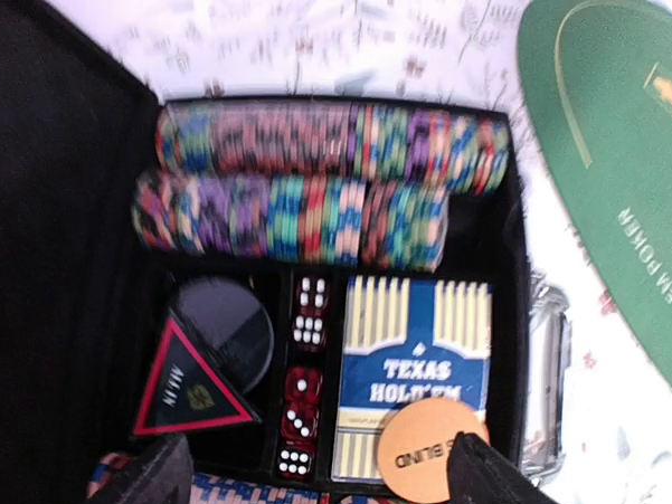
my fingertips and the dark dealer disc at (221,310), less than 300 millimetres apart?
Yes.

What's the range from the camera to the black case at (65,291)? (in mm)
157

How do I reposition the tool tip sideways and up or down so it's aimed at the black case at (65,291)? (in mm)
124 left and 7 up

